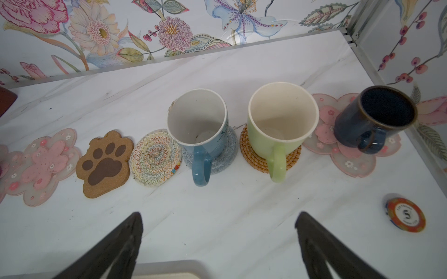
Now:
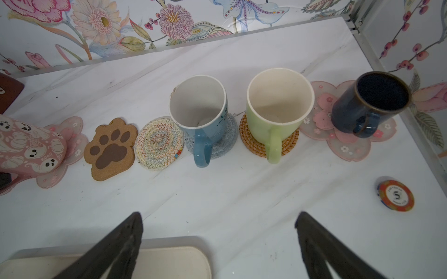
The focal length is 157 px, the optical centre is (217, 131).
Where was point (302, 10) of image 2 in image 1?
[299, 23]
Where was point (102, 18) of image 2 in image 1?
[100, 30]
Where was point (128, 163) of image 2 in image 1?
[122, 179]
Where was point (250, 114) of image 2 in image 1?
[252, 130]
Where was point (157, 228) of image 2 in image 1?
[153, 251]
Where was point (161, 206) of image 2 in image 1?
[157, 226]
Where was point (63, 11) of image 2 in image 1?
[60, 22]
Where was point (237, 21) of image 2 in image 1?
[236, 34]
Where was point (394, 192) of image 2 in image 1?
[404, 211]
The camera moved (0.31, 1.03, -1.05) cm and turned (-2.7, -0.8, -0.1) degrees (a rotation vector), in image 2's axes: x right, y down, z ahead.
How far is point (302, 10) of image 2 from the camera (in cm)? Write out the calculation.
Same point in image 1: (299, 23)
Lens distortion: small, but non-square pixels can throw off triangulation
Depth ≈ 40.4 cm
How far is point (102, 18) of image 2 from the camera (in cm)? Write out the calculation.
Same point in image 1: (100, 30)
Lens distortion: small, but non-square pixels can throw off triangulation
Depth ≈ 39.7 cm
